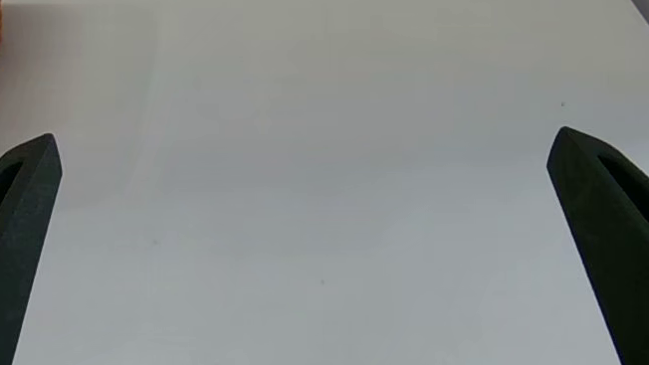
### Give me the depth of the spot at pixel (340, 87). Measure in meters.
0.385 m

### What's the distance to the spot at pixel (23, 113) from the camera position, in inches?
13.8 in

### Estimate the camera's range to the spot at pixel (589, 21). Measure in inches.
17.7 in

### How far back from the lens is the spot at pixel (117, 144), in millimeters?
339 mm

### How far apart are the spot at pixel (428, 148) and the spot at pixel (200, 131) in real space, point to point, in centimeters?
12.4 cm

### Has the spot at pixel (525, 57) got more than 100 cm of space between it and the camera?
no

